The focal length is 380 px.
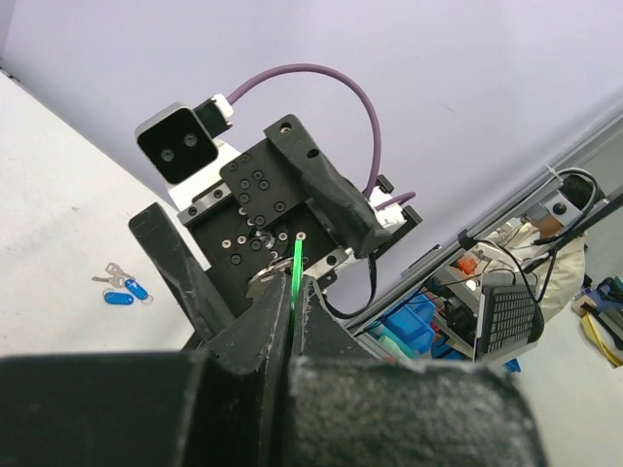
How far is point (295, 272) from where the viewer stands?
0.142 metres

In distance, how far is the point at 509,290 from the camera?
0.752 m

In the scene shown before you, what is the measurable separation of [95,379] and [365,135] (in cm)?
78.4

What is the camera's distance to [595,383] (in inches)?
84.09

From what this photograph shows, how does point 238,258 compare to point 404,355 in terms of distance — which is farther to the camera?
point 404,355

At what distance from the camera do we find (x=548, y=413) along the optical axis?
2208mm

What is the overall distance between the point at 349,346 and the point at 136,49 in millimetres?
907

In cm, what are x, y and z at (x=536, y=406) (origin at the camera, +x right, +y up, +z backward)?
(137.3, -101.6, -228.3)

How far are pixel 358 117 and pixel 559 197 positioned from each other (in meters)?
0.405

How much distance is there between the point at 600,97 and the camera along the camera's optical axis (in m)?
0.654

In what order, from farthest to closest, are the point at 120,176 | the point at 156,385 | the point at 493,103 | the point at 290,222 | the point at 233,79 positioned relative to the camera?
the point at 120,176
the point at 233,79
the point at 493,103
the point at 290,222
the point at 156,385

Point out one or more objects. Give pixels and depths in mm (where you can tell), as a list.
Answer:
- key (118, 279): 674 mm
- tag (295, 261)

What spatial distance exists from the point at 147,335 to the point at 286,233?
50.7 centimetres

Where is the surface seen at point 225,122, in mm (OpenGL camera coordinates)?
(-59, 82, -270)

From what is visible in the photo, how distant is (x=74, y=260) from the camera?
64.4cm

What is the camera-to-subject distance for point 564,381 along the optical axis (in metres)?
2.272

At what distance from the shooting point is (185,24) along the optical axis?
75.2cm

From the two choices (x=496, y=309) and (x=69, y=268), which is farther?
(x=496, y=309)
